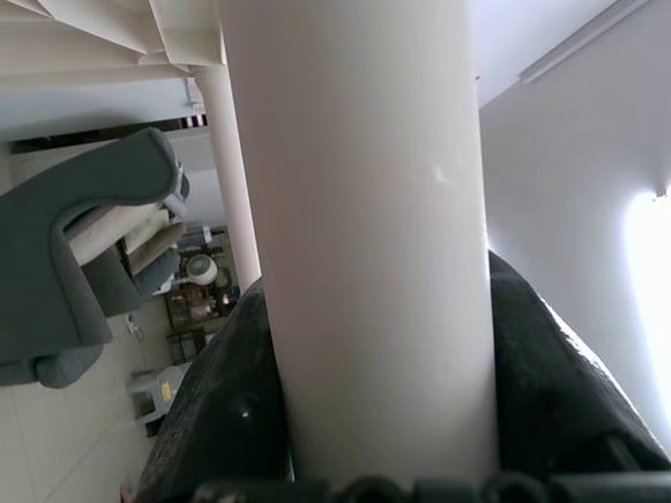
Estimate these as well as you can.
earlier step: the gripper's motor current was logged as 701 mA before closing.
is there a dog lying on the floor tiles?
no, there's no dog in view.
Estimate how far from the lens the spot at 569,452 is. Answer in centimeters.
6.4 centimeters.
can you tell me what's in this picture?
it's a sideways view of a room with a thick pale post right up close between dark gripper parts, a grey couch and cluttered shelves off to the left, and a bright light on the wall to the right.
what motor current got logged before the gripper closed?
it was logged as 701 mA.
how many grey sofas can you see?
there's one grey sofa, over on the left.
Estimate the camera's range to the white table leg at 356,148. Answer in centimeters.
5.7 centimeters.
